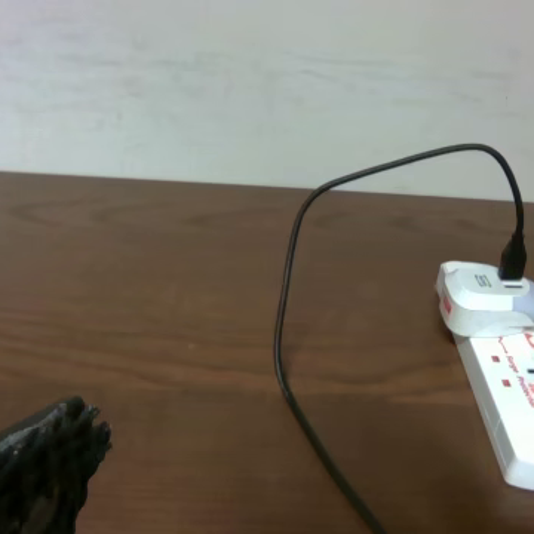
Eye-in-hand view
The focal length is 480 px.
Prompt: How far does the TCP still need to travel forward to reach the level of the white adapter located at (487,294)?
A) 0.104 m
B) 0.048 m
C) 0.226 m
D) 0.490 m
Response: C) 0.226 m

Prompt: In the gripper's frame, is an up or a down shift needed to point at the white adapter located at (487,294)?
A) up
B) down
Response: B) down

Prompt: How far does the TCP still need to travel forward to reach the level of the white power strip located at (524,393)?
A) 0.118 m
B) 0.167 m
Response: B) 0.167 m

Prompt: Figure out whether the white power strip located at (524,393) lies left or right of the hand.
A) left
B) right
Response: B) right

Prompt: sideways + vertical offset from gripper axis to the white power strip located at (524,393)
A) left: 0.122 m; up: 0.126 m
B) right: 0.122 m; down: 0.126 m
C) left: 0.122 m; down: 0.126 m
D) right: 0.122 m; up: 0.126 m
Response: B) right: 0.122 m; down: 0.126 m

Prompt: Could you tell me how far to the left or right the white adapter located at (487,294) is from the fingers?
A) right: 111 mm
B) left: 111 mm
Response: A) right: 111 mm

